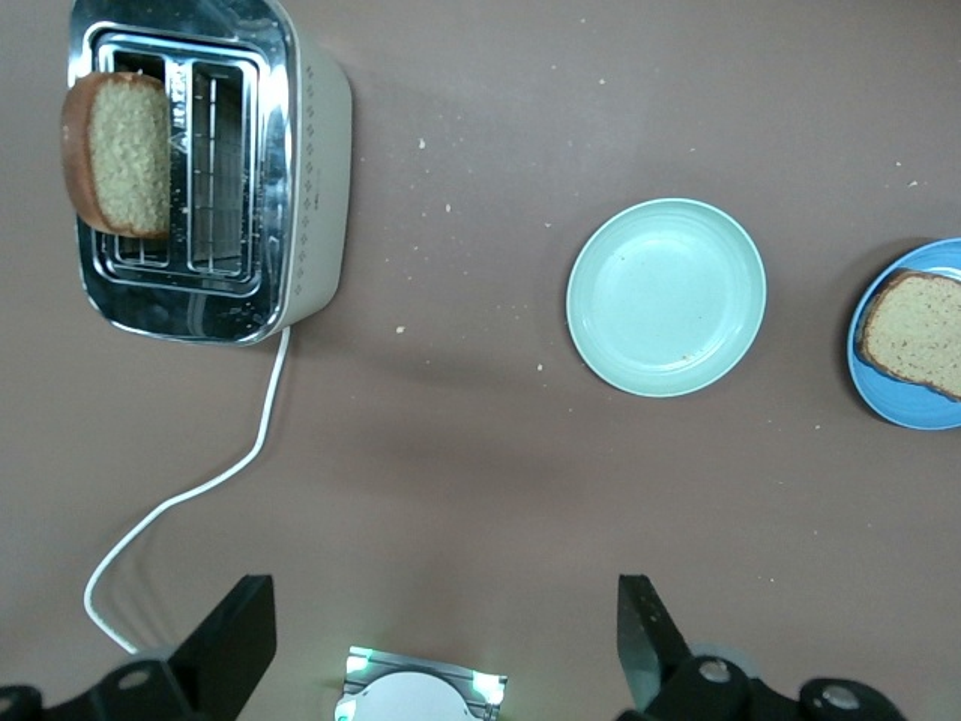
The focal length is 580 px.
The slice at (x=114, y=119) relative to the end effector axis, up/down, as seen from the wrist camera (m)? Leave out the unit. Count up as positive.
=> 0.201
Should the end effector go left or right so it's aligned with the toaster?
=> left
remaining gripper advance to the slice at (x=114, y=119) (m)? Leave out the unit.
=> 0.221
How far is the toaster from me, looking through this camera (m)? Leave out the unit.
=> 0.412
The slice at (x=114, y=119), relative to the gripper: left side or right side?
=> left
